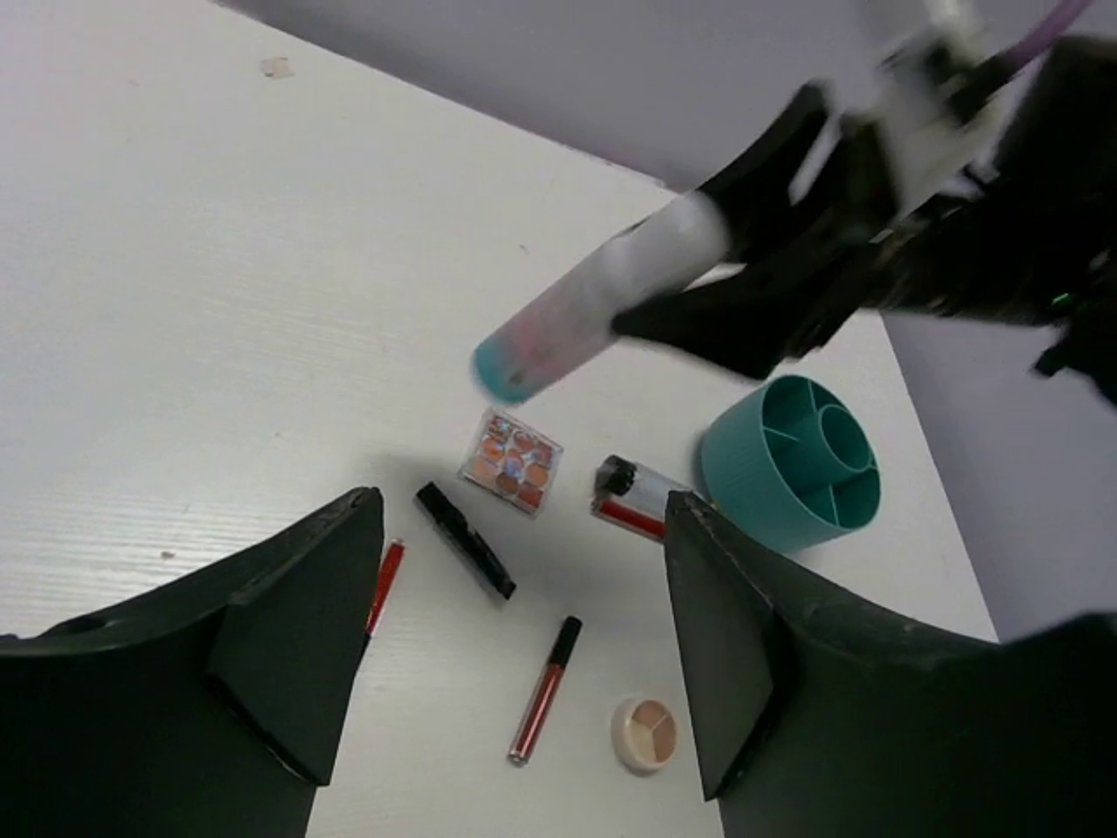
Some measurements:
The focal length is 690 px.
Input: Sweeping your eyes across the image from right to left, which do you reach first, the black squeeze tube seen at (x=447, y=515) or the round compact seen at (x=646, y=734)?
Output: the round compact
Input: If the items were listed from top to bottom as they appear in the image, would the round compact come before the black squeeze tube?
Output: no
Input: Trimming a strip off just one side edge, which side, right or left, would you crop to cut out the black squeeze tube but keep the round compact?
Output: left
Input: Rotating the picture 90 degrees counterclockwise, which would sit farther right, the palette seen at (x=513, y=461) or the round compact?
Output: the round compact
